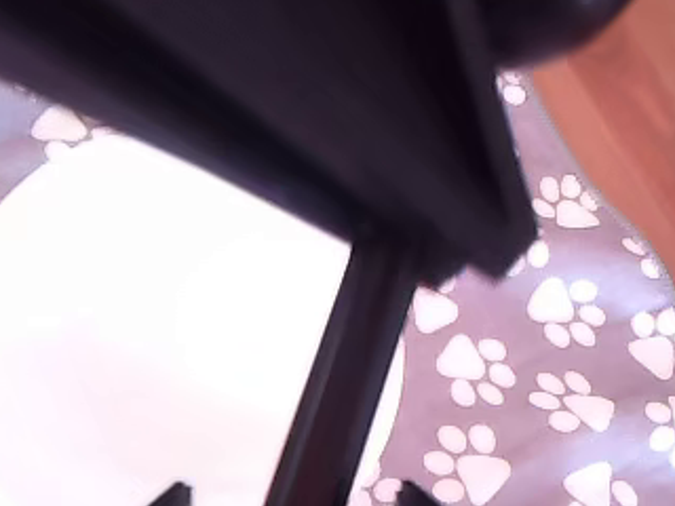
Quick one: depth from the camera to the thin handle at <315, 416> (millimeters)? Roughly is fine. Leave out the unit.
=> 112
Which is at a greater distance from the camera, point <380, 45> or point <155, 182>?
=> point <155, 182>
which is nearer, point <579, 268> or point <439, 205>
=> point <439, 205>
